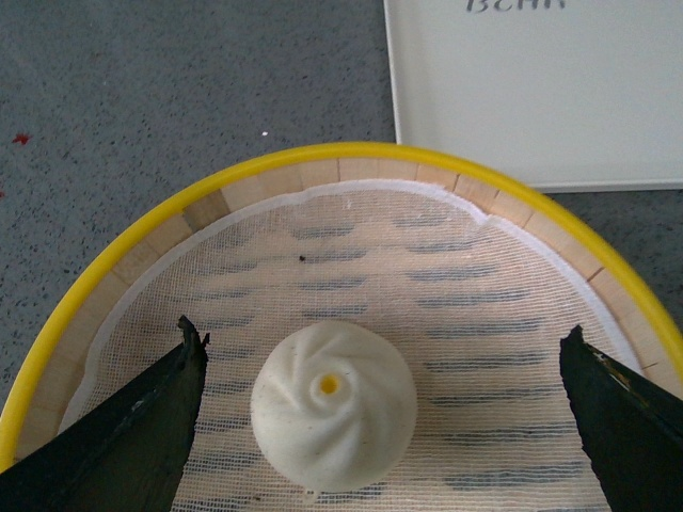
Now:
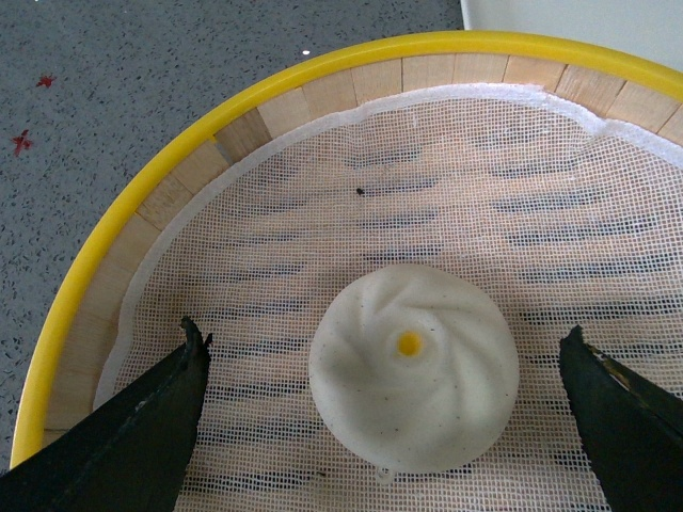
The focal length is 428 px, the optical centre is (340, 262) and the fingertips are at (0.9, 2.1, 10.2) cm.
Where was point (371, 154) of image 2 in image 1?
[313, 228]
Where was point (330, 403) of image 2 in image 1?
[266, 433]
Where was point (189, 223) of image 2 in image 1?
[154, 279]
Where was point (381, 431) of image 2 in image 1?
[305, 455]
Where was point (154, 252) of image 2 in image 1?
[122, 303]
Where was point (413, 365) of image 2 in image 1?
[332, 401]
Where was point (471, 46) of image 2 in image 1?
[390, 154]
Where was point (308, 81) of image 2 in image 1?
[263, 171]
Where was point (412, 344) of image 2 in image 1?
[332, 384]
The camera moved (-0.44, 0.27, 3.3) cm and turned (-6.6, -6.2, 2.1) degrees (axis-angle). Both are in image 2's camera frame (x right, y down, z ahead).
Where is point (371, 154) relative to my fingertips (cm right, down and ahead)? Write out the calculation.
Same point in image 1: (313, 228)
Lens distortion: small
With the camera's turn undone = (313, 228) rotated by (6.6, 6.2, -2.1) degrees = (357, 178)
Shift in y = 178 - 154 = 24 px
Pixels from centre = 178 - 262 = -84 px
Depth = (focal length * move down - pixels from centre * move ahead) / shift = (428 * 0.27 - (-84) * 3.3) / 24 = (115.56 - (-277.2)) / 24 = 392.76 / 24 = 16.4 cm
Right of the camera = (x - centre x) * depth / focal length = (371 - 340) * 16.4 / 428 = 1.2 cm
Down from the camera = (y - centre y) * depth / focal length = (154 - 262) * 16.4 / 428 = -4.1 cm
From the fingertips = (right, down, depth) - fingertips = (1.2, -4.1, 16.4) - (0.9, 2.1, 10.2) = (0.3, -6.2, 6.2) cm
Between the fingers? no
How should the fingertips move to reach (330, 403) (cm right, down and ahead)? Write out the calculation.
Same point in image 1: (266, 433)
Lens distortion: small
With the camera's turn undone = (266, 433) rotated by (6.6, 6.2, -2.1) degrees = (320, 378)
Shift in y = 378 - 403 = -25 px
Pixels from centre = 378 - 262 = 116 px
Depth = (focal length * move down - pixels from centre * move ahead) / shift = (428 * 0.27 - 116 * 3.3) / (-25) = (115.56 - 382.8) / (-25) = -267.24 / (-25) = 10.7 cm
Right of the camera = (x - centre x) * depth / focal length = (330 - 340) * 10.7 / 428 = -0.2 cm
Down from the camera = (y - centre y) * depth / focal length = (403 - 262) * 10.7 / 428 = 3.5 cm
From the fingertips = (right, down, depth) - fingertips = (-0.2, 3.5, 10.7) - (0.9, 2.1, 10.2) = (-1.1, 1.4, 0.5) cm
Between the fingers? maybe
